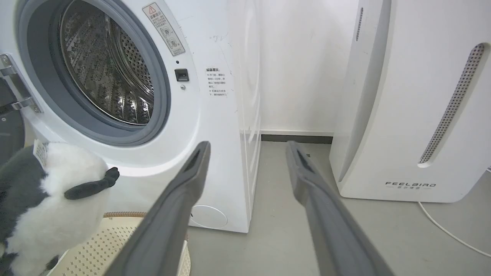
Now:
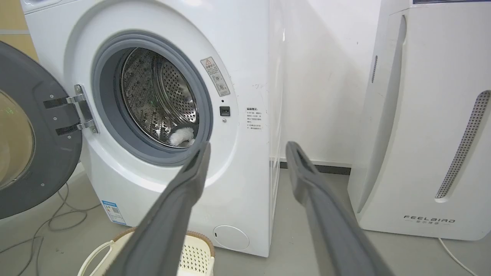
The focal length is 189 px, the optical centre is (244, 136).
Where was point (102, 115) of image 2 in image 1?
[41, 91]
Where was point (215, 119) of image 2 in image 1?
[172, 86]
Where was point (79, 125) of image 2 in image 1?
[14, 105]
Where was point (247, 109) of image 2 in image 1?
[207, 71]
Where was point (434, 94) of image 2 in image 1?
[425, 49]
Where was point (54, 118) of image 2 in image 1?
out of view
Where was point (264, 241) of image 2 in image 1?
[243, 217]
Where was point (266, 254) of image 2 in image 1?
[246, 230]
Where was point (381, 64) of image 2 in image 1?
[367, 17]
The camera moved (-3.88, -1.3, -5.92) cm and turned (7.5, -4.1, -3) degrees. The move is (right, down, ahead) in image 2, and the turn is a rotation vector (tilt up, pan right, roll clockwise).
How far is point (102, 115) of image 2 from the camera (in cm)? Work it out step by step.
Same point in image 1: (41, 91)
Lens distortion: too large to triangulate
Estimated depth ≈ 51.0 cm
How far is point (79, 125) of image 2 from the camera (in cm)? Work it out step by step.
Same point in image 1: (14, 105)
Lens distortion: too large to triangulate
Estimated depth ≈ 50.0 cm
